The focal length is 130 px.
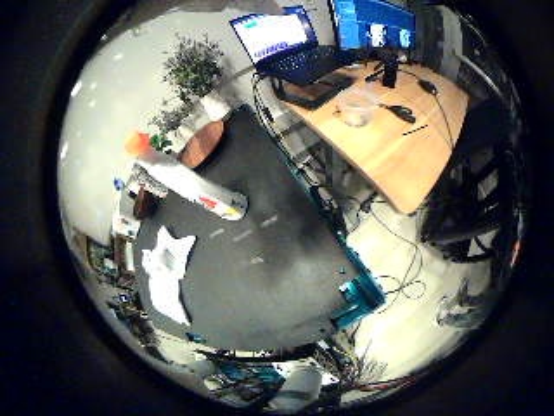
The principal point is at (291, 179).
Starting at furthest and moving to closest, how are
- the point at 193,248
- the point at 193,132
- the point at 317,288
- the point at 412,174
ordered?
1. the point at 193,132
2. the point at 193,248
3. the point at 412,174
4. the point at 317,288

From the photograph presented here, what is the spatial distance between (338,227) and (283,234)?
566 millimetres

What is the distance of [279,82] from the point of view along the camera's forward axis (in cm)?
48.9

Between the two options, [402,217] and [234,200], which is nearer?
[234,200]

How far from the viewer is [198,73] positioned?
0.975 ft

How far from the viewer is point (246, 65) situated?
0.480 metres

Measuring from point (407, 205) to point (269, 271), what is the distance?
32.1 centimetres

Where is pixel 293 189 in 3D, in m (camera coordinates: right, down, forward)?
(-0.003, 0.031, 0.292)

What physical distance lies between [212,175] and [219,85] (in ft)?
1.519

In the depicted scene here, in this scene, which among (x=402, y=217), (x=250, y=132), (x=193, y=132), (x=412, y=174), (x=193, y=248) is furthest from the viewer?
(x=402, y=217)

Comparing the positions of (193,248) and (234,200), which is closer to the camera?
(234,200)

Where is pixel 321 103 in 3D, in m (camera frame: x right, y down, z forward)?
(0.097, -0.270, 0.440)

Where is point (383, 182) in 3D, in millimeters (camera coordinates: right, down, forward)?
(201, 16, 259)

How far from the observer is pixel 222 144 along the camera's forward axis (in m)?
0.455

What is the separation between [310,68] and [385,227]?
1087mm

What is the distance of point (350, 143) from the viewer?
0.331m

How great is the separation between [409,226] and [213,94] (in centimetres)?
147.9

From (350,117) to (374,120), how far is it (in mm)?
108

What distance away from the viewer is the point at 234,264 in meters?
0.238

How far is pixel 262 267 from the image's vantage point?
22.5cm

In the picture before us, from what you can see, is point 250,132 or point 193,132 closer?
point 250,132

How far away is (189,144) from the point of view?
0.482m

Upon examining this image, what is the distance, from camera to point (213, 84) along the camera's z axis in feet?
1.555
